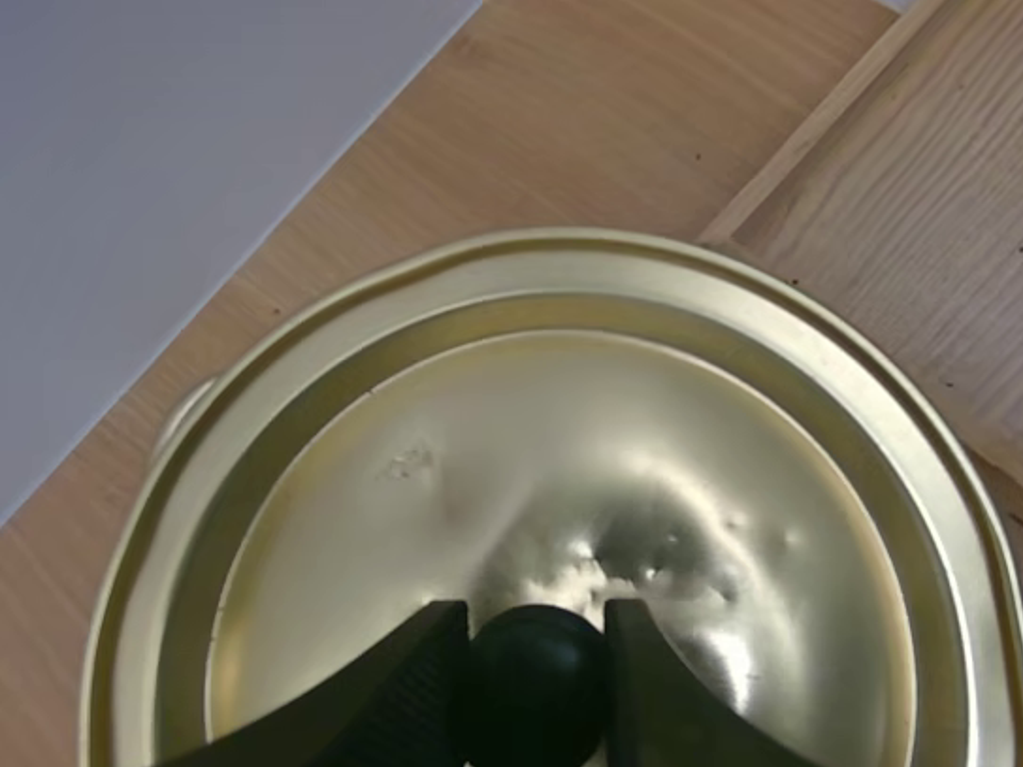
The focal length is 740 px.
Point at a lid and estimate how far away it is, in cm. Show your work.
Pixel: (575, 421)
Opposite edges: (150, 482), (1017, 592)
Size in pixels = √((1017 − 150)² + (592 − 482)²) = 874 px
Actual size ≈ 16.1 cm
Depth = focal length × actual size ÷ size in pixels = 740 × 16.1 ÷ 874 = 13.6 cm
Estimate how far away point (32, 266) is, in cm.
30.2
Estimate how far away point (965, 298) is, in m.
0.233
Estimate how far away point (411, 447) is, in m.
0.149
